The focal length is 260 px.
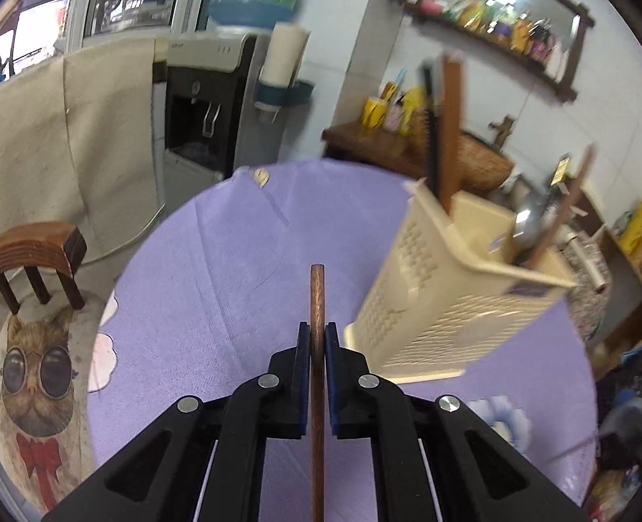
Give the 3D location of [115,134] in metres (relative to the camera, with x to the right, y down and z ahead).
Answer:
(-0.612, -0.380, 0.532)

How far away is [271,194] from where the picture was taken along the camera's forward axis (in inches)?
14.35

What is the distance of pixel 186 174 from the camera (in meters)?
0.740

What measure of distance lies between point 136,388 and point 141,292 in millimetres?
95

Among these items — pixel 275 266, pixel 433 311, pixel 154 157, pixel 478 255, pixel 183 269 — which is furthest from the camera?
pixel 154 157

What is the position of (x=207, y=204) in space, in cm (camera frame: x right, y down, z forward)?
(-14.8, -7.4, 31.6)

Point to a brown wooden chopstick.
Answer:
(317, 294)

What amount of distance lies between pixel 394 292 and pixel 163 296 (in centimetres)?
20.0

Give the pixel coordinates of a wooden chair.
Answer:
(30, 251)

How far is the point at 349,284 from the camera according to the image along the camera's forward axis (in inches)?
11.19

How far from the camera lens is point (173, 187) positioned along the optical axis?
80.7 centimetres

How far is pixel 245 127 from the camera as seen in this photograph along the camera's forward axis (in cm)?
63.5

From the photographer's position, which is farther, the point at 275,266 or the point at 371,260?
the point at 371,260

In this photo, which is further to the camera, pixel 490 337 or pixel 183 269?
pixel 183 269

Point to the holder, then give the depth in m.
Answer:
(435, 302), 0.122 m

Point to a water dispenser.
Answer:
(205, 115)

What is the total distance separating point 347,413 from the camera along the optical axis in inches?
2.72

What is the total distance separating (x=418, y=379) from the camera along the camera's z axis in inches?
8.49

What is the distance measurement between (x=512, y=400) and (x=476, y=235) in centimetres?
21.7

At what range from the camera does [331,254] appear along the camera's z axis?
31.0 cm

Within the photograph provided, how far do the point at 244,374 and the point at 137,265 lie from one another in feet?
0.529

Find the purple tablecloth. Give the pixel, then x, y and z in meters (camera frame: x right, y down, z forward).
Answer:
[231, 285], at (-0.087, 0.024, 0.243)
